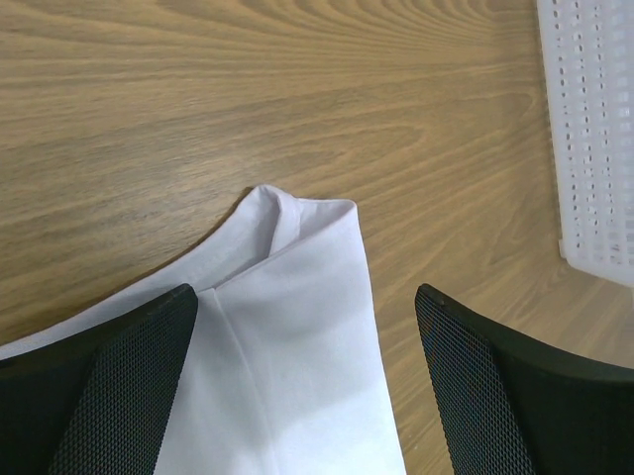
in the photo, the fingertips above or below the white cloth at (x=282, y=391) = above
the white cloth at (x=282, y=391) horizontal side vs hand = left
